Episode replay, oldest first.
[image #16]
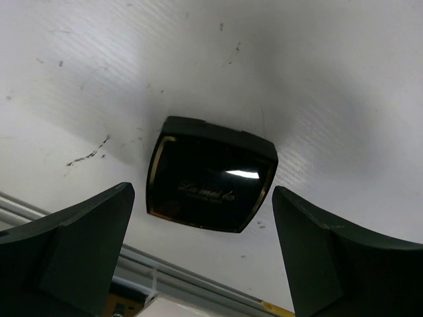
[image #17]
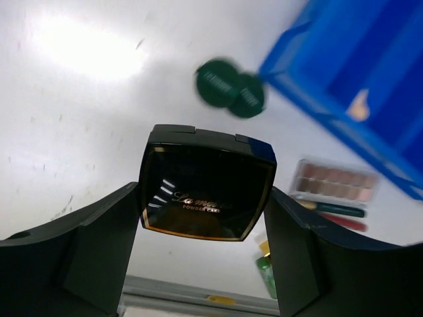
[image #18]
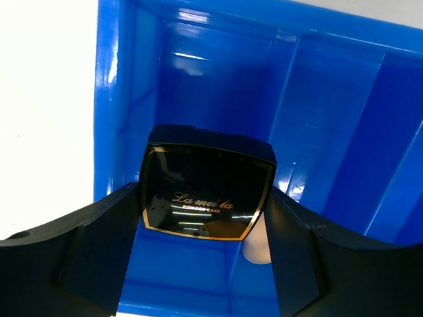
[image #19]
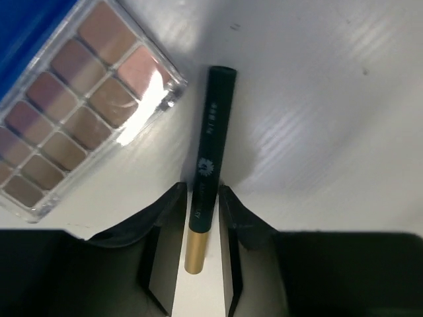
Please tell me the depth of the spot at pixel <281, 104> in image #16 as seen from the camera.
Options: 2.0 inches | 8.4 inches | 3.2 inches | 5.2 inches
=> 5.2 inches
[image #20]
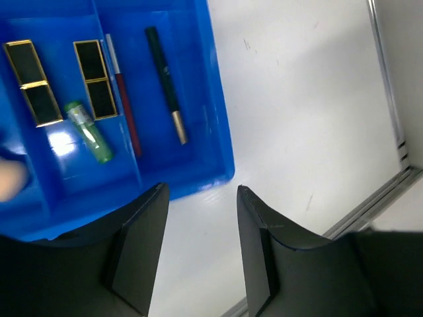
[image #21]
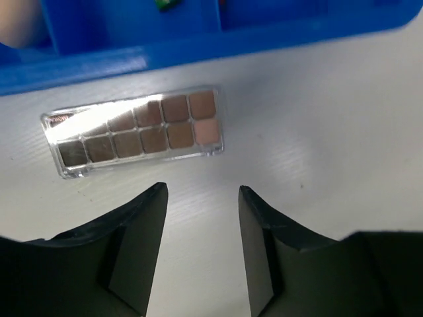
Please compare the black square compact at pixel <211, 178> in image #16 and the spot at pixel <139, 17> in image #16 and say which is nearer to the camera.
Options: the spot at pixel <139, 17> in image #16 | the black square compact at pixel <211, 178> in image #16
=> the spot at pixel <139, 17> in image #16
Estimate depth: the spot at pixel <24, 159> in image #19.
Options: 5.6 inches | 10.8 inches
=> 5.6 inches
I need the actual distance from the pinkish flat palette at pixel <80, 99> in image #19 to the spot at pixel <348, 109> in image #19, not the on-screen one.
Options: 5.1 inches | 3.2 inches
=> 5.1 inches
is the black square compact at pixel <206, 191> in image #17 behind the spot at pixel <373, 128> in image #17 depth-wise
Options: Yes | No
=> No
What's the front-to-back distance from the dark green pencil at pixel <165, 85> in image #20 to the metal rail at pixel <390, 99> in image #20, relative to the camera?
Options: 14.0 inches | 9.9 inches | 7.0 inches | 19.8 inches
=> 7.0 inches
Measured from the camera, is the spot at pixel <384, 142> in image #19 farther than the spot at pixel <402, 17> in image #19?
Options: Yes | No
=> Yes
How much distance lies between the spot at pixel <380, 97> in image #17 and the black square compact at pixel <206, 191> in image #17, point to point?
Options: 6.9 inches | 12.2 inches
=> 12.2 inches
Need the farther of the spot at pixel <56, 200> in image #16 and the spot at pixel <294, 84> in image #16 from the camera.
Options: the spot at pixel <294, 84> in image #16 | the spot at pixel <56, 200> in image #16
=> the spot at pixel <56, 200> in image #16
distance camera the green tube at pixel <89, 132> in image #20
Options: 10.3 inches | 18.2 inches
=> 10.3 inches
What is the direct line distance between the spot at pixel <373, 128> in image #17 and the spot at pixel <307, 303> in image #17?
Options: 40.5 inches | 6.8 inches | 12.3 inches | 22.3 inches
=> 12.3 inches
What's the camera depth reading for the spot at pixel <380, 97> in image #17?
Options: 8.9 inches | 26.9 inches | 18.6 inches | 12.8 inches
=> 12.8 inches
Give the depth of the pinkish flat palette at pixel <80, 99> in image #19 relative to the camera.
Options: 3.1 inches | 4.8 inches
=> 4.8 inches
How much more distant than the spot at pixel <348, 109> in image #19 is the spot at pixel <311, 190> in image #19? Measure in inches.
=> 1.0 inches
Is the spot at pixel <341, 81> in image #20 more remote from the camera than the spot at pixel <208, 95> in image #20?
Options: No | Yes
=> Yes
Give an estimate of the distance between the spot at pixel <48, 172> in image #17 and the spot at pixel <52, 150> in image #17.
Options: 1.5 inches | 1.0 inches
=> 1.0 inches
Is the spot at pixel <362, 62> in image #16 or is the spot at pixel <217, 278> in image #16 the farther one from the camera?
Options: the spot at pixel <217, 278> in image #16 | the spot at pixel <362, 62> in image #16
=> the spot at pixel <217, 278> in image #16
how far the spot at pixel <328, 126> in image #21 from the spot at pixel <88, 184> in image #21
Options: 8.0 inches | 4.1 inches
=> 8.0 inches
